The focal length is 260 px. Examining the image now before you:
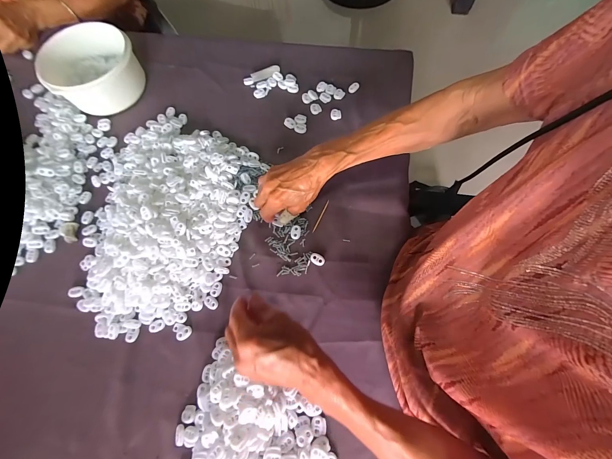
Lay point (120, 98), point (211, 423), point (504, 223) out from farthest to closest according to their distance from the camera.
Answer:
point (120, 98)
point (211, 423)
point (504, 223)

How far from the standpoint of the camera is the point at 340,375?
255 millimetres

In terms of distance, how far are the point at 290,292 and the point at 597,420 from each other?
310 millimetres

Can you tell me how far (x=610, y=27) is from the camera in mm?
182

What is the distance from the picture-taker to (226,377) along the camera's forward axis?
1.105ft

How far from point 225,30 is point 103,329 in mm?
2019

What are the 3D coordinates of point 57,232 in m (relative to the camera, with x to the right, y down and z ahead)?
(-0.405, 0.005, 0.430)

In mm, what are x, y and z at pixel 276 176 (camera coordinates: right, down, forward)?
(-40, -73, 362)

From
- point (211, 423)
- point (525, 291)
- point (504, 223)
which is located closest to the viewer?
point (525, 291)

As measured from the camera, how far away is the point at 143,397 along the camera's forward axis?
1.171 ft

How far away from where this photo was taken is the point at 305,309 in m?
0.39

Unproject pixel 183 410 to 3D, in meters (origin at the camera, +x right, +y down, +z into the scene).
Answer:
(-0.160, 0.236, 0.344)

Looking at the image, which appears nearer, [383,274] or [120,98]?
[383,274]

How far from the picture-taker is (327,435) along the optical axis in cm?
33.5

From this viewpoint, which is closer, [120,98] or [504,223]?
[504,223]

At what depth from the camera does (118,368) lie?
37.1 cm

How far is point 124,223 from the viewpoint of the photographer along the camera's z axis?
392mm

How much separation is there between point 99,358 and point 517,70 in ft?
1.98

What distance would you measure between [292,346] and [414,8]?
1733mm

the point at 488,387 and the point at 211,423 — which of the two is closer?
the point at 488,387

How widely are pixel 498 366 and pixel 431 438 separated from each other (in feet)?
0.35

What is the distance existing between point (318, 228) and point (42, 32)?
0.74 meters

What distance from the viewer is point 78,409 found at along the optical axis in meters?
0.35
